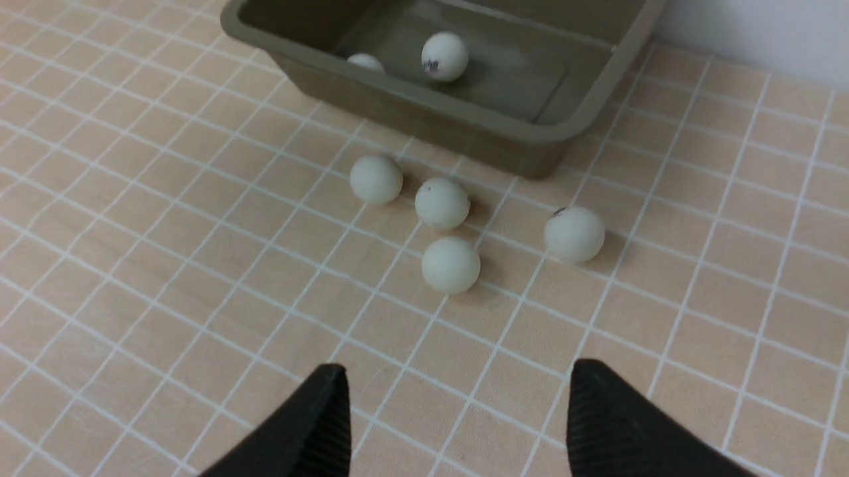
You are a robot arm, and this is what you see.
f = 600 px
A gripper closing on the plain ball at 375,173 needs an opening of about 3.9 cm.
Measured from the camera, the plain ball at 375,173 is 43.7 cm away.
